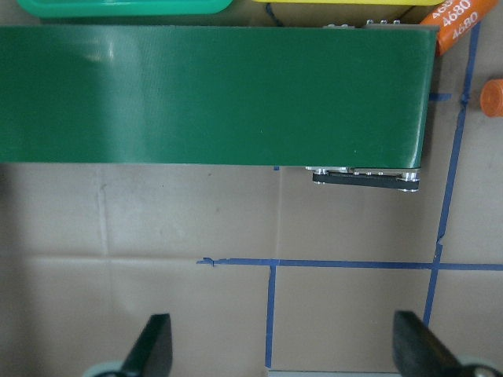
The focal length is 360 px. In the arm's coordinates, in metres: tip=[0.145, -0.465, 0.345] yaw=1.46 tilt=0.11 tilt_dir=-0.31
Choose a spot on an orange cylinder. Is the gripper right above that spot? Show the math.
Orange cylinder: at (457, 16)
Spot straight below the gripper: (268, 180)
Error right in the image ≈ 0.213 m
Error up in the image ≈ 0.193 m
Image right, in the arm's axes = (cos(yaw), sin(yaw)) = (cos(1.46), sin(1.46)) = (0.111, 0.994)
Image up, in the arm's axes = (-sin(yaw), cos(yaw)) = (-0.994, 0.111)
Move = error right × image right + error up × image up = 0.213 × (0.111, 0.994) + 0.193 × (-0.994, 0.111) = (-0.168, 0.233) m
Target = tip + move = (0.145, -0.465) + (-0.168, 0.233) = (-0.023, -0.232) m
Distance to move = √((-0.168)² + 0.233²) = 0.287 m
Lined up (within 0.02 m)? 0.287 ≥ 0.02, so no
